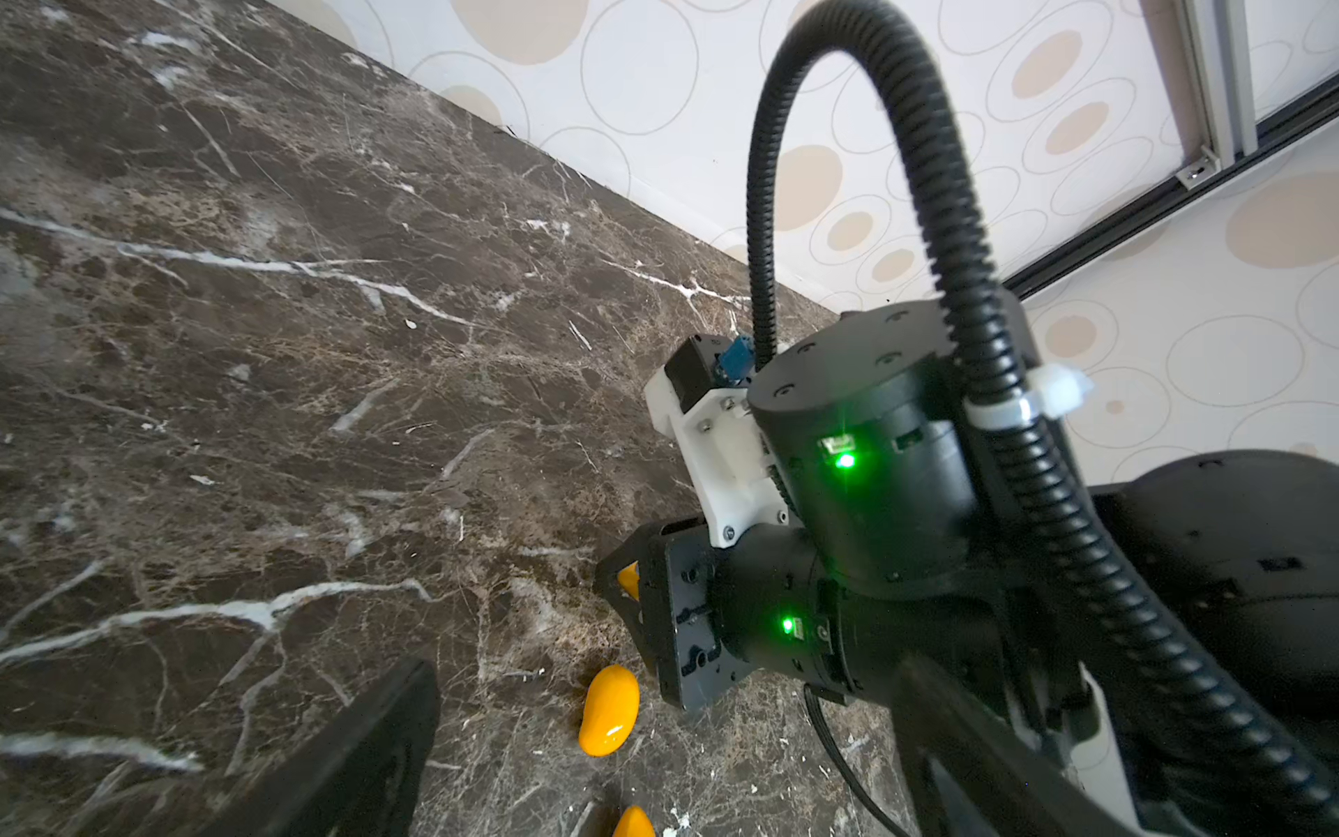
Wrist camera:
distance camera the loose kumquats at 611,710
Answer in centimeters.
23.3

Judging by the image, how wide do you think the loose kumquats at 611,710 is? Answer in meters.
0.027

